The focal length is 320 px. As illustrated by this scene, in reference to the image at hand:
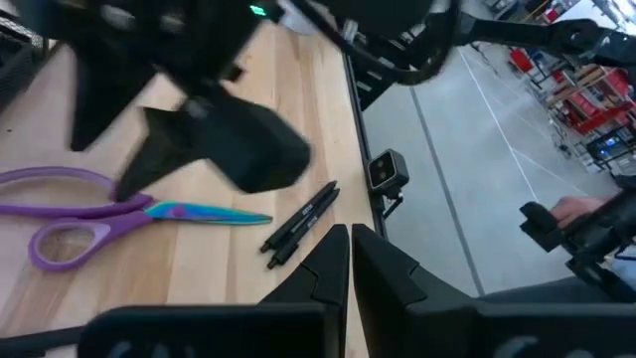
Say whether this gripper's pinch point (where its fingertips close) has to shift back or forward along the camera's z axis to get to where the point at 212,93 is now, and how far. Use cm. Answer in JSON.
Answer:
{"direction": "forward", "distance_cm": 6.4}

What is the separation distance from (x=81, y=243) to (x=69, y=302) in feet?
0.14

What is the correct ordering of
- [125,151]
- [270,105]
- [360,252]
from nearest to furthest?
1. [360,252]
2. [125,151]
3. [270,105]

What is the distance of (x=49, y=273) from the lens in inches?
8.72

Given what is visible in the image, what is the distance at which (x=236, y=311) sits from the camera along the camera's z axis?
0.04 meters

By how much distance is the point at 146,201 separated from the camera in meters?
0.28

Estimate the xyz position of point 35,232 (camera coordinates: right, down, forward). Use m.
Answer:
(-0.204, 0.036, 0.228)

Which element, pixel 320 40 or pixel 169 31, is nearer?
pixel 169 31

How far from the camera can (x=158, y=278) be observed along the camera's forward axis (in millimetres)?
260

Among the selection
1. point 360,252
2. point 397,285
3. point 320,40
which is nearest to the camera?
point 397,285

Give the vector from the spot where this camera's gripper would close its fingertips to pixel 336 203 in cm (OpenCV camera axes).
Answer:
(1.1, 1.0, 32.1)

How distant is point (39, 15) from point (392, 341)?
15.0 centimetres

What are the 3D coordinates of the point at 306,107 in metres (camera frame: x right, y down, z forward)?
(-0.022, -0.114, 0.501)

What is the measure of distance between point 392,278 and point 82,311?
248 millimetres

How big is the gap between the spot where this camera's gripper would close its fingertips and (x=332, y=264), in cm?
3.5

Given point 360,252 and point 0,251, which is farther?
point 0,251

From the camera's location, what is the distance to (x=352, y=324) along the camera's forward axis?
35.3 centimetres

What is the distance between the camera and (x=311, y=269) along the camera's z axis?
2.84 inches

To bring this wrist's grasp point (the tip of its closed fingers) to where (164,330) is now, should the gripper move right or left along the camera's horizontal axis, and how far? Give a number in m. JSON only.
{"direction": "left", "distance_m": 0.028}

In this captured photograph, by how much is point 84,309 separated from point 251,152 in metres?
0.19

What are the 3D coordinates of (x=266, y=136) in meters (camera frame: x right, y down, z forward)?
(-0.025, -0.021, 0.149)

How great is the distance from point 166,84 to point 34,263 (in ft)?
0.69

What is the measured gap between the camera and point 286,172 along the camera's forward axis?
0.536ft

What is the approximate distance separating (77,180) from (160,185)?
0.06 m

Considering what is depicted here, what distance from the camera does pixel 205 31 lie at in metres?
0.15

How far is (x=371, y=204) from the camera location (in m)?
0.47

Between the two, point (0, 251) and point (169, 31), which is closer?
point (169, 31)
